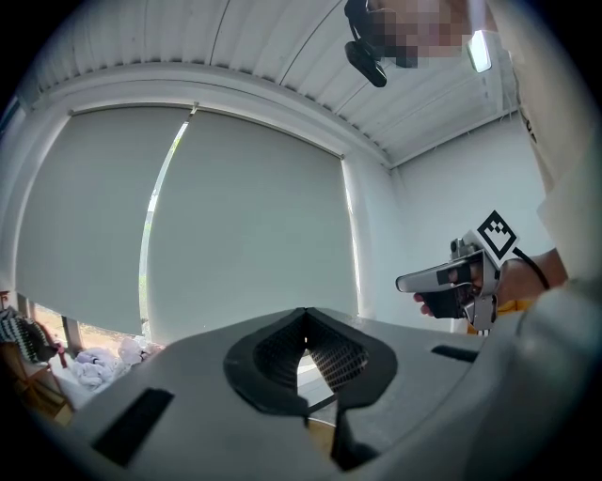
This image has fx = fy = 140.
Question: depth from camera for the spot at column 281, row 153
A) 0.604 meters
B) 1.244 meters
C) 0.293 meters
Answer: B

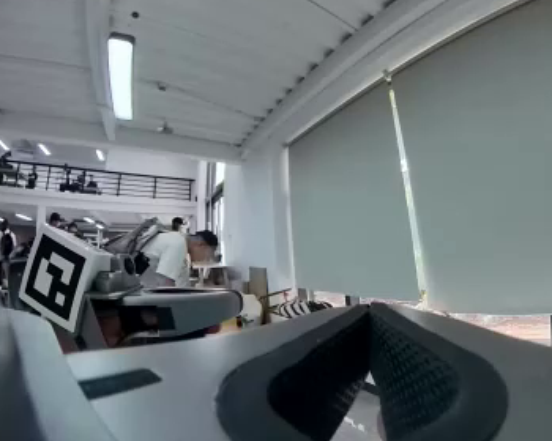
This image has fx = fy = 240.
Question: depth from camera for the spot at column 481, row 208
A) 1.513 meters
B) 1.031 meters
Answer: B

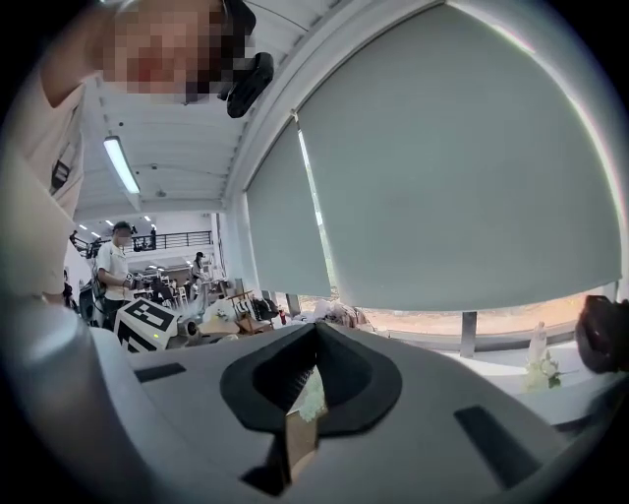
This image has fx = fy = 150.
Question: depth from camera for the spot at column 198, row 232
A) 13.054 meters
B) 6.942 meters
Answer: B

